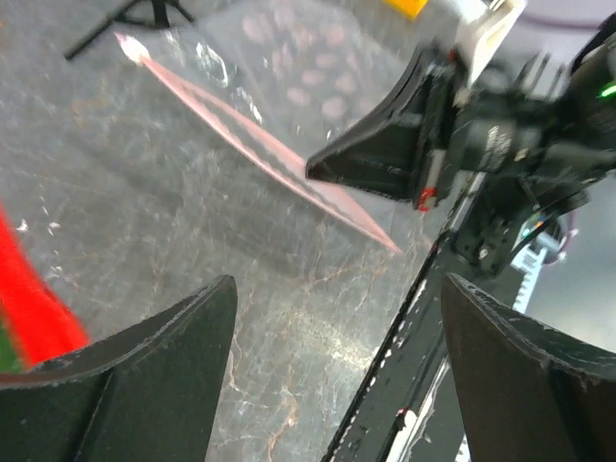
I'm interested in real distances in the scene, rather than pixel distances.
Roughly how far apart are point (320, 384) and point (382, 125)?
0.852 feet

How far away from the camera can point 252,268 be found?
43.2 centimetres

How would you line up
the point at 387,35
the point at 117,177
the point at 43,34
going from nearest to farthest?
the point at 117,177 → the point at 43,34 → the point at 387,35

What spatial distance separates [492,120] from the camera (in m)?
0.255

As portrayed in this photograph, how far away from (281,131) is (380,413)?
32.7 cm

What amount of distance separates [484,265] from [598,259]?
0.608 feet

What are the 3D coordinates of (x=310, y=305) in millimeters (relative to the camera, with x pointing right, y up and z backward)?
(3, -77, -431)

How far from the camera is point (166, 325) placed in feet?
0.327

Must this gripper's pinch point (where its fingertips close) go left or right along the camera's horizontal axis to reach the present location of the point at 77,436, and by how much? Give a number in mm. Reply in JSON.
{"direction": "left", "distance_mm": 43}

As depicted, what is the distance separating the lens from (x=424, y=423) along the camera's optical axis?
1.345 feet

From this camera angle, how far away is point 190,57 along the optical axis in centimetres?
50.2

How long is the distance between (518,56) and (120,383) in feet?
2.410

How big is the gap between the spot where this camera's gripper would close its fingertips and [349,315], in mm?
297

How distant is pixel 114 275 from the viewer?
404 millimetres

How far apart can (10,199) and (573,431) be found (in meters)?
0.476

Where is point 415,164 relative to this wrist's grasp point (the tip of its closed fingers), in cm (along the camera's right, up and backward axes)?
(6.3, 6.5, -13.2)

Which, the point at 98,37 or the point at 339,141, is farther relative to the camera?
the point at 98,37

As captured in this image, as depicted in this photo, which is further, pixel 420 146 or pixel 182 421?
pixel 420 146

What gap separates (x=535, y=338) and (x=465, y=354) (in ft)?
0.104

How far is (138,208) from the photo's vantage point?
0.430 meters

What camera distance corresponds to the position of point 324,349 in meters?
0.419

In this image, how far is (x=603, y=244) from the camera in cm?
53.5

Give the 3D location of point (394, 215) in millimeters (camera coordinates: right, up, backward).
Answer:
(103, 19, -486)

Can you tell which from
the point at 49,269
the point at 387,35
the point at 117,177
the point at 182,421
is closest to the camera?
the point at 182,421

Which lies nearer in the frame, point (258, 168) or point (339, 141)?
point (339, 141)

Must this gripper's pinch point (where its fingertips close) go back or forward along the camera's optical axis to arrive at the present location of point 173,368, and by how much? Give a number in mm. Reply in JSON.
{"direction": "back", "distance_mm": 55}

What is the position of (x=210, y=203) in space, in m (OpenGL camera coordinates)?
(-0.101, 0.029, -0.446)
